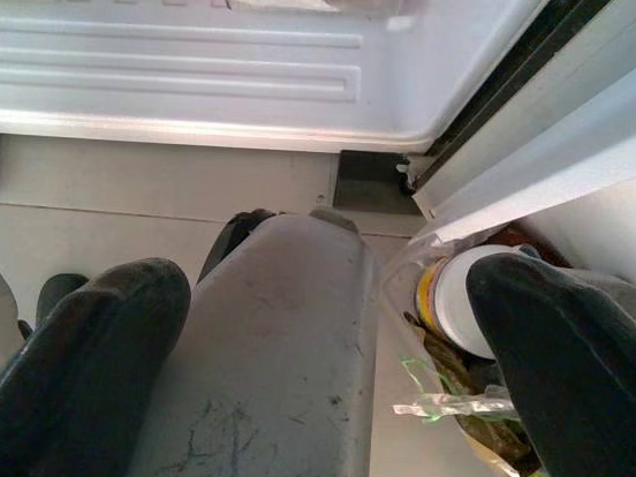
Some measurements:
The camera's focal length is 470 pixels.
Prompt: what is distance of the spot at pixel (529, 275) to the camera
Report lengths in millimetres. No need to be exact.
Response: approx. 84 millimeters

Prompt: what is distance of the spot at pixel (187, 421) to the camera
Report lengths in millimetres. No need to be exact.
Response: approx. 83 millimeters

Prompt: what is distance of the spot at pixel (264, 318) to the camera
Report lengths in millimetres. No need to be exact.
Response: approx. 113 millimeters

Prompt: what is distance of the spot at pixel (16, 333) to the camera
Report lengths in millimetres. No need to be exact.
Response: approx. 306 millimeters

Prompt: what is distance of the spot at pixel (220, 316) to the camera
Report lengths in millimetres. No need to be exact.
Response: approx. 110 millimeters

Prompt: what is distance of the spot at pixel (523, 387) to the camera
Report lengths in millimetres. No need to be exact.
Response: approx. 86 millimeters

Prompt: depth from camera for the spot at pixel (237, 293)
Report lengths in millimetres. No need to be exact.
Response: approx. 120 millimeters

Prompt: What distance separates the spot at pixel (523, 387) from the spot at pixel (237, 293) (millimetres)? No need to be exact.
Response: approx. 69 millimeters

